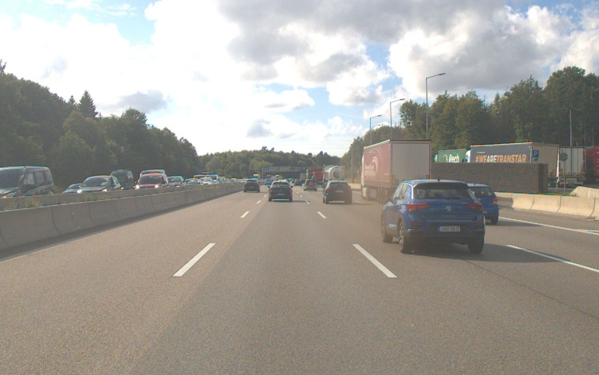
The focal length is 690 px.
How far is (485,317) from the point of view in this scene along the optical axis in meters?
7.88

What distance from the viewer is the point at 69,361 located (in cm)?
594

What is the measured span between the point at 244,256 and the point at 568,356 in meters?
8.71

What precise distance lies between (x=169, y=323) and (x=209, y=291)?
226 cm

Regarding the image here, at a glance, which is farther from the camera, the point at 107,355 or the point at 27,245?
the point at 27,245

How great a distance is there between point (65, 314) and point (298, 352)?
3132 millimetres

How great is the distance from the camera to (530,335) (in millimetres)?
6941

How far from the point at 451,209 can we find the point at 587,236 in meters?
7.74

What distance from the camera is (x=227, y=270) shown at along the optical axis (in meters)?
12.0

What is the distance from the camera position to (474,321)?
7617mm

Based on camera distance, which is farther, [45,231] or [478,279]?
[45,231]

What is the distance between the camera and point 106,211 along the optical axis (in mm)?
24006

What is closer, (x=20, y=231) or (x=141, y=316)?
(x=141, y=316)

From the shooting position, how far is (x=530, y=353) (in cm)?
623

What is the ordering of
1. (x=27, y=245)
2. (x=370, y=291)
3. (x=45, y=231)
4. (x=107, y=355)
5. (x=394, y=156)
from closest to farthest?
1. (x=107, y=355)
2. (x=370, y=291)
3. (x=27, y=245)
4. (x=45, y=231)
5. (x=394, y=156)

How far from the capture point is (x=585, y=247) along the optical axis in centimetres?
1627

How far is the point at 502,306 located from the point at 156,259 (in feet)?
23.7

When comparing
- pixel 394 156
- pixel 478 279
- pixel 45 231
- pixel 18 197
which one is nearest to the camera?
pixel 478 279

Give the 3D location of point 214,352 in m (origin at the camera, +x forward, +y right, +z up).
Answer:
(6.26, -0.76, -1.42)

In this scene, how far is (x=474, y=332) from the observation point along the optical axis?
23.3 feet

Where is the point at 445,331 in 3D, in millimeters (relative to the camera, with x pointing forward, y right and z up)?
(7178, 1505, -1417)

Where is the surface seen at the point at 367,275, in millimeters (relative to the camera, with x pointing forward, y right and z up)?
(11399, 1115, -1369)

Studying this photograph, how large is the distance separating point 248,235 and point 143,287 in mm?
9477
